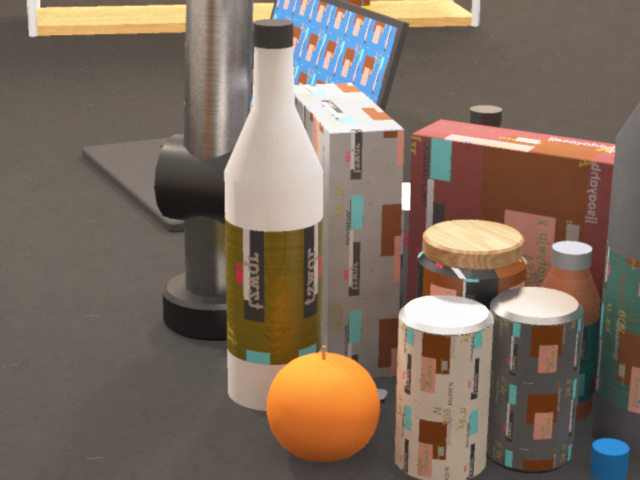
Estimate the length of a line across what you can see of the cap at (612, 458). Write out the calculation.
Physical size: about 2.5 cm
Edges: (591, 457), (627, 460)
Apparent size = sqrt((627 - 591)^2 + (460 - 457)^2) = 36 px
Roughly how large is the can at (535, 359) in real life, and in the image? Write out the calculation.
Physical size: about 13.4 cm
Edges: (532, 473), (537, 287)
Apparent size = sqrt((537 - 532)^2 + (473 - 287)^2) = 186 px
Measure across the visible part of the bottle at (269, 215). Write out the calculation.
Physical size: about 7.4 cm
Edges: (225, 215), (322, 215)
Apparent size = 322 - 225 = 97 px
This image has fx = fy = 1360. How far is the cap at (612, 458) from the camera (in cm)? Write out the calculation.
Distance = focal length * physical size / apparent size = 1360 * 2.5 / 36 = 94.4 cm
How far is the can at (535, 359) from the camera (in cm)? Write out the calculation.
Distance = focal length * physical size / apparent size = 1360 * 13.4 / 186 = 98.0 cm
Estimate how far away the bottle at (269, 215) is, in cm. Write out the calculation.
Distance = focal length * physical size / apparent size = 1360 * 7.4 / 97 = 103.8 cm
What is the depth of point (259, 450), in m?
1.010
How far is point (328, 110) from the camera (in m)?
1.117
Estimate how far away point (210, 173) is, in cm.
116.0
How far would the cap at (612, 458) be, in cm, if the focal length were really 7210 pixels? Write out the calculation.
Distance = focal length * physical size / apparent size = 7210 * 2.5 / 36 = 500.7 cm
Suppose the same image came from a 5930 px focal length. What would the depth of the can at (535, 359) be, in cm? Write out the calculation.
Distance = focal length * physical size / apparent size = 5930 * 13.4 / 186 = 427.2 cm
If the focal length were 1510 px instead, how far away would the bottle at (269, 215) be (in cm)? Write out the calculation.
Distance = focal length * physical size / apparent size = 1510 * 7.4 / 97 = 115.2 cm
